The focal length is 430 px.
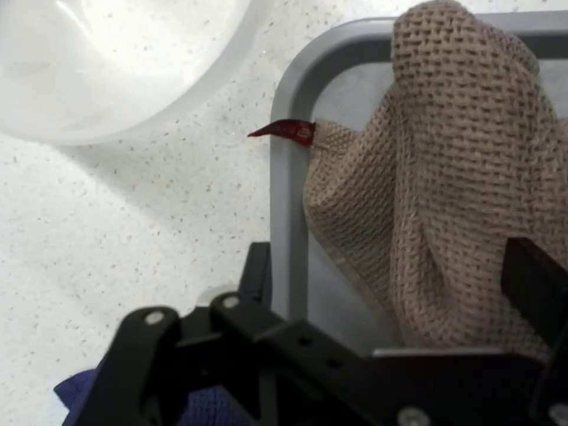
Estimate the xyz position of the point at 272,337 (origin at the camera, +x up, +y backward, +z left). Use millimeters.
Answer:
(-27, -93, 2)

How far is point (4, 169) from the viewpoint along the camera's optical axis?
1.023 feet

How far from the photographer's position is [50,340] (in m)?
0.323

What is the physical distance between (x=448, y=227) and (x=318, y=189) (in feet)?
0.270

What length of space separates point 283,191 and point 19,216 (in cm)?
19.8

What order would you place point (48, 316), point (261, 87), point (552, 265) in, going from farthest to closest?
1. point (48, 316)
2. point (261, 87)
3. point (552, 265)

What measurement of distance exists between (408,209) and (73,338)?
0.259 meters

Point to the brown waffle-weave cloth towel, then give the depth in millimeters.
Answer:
[474, 177], 160 millimeters

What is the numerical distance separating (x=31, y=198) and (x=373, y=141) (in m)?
0.243

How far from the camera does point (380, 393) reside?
7.4 centimetres

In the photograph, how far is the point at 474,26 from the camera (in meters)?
0.156

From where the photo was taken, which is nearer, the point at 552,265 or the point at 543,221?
the point at 552,265

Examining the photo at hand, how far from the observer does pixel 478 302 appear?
6.60 inches

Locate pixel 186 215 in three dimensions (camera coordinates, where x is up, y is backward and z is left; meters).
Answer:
(-0.002, -0.284, 0.063)

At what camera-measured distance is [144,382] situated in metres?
0.086

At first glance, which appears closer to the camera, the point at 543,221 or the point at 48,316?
the point at 543,221

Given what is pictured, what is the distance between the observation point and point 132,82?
0.275 meters

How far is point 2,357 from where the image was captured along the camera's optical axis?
0.336 m
